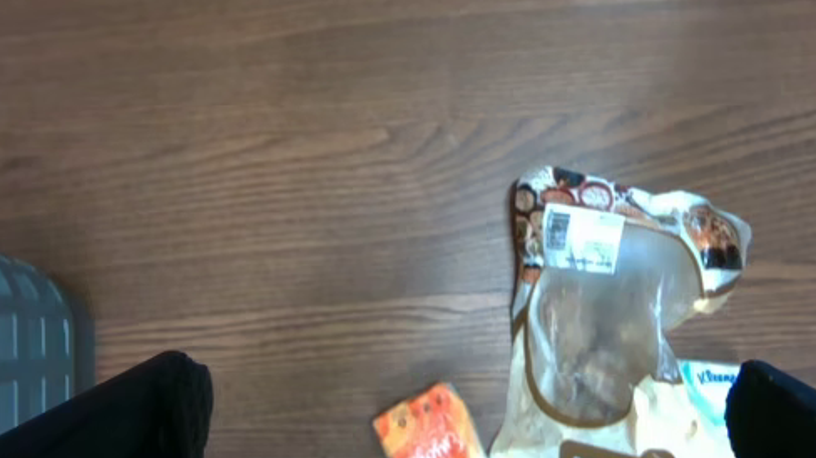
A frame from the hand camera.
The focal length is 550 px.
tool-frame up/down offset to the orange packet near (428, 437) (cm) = 19.8 down
